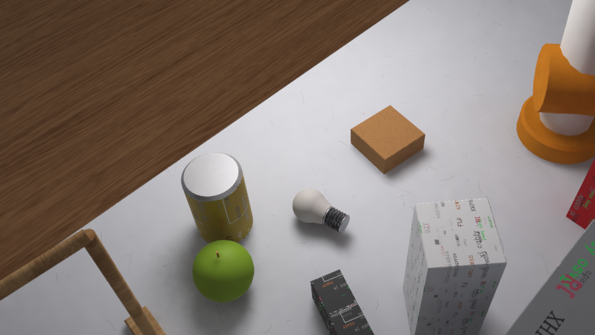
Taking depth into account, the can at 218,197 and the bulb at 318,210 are 137 millimeters apart.
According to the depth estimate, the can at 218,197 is 704 millimeters from the camera.
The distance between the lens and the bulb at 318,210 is 769 millimeters.
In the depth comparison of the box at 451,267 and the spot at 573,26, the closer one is the box at 451,267.
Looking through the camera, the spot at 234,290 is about 699 millimeters away.
